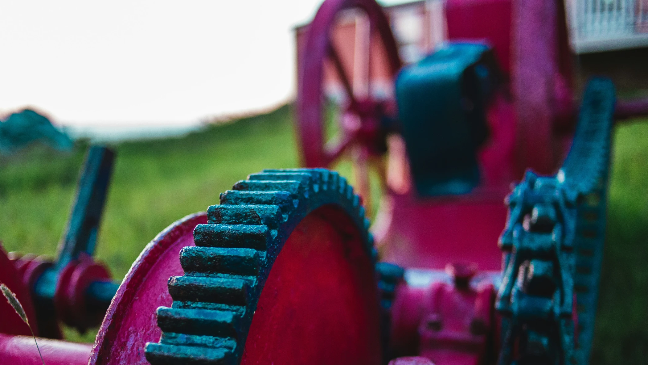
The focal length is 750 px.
[request] Please tell me the depth of the spot at x=234, y=283 as seen from the camera.
[reply] The spot at x=234, y=283 sits about 566 millimeters away.
[request] From where this photo was taken, how far away is the blade of grass seen at x=23, y=317?
[reply] The camera is 711 millimeters from the blade of grass seen at x=23, y=317.
[request] the blue metal part seen at x=81, y=234 vs the gear tooth seen at x=189, y=358, which is further away
[reply] The farther one is the blue metal part.
[request] Which of the spot at x=441, y=78 and the spot at x=288, y=294 is at the front, depth-wise?
[reply] The spot at x=288, y=294 is the nearer one.
[request] How distant is the blade of grass seen at x=23, y=317 from the gear tooth seen at x=189, y=358?
[reply] Straight line: 237 millimeters.
[request] How far does the camera sit from the spot at x=78, y=219?
[reply] 1129 millimeters.
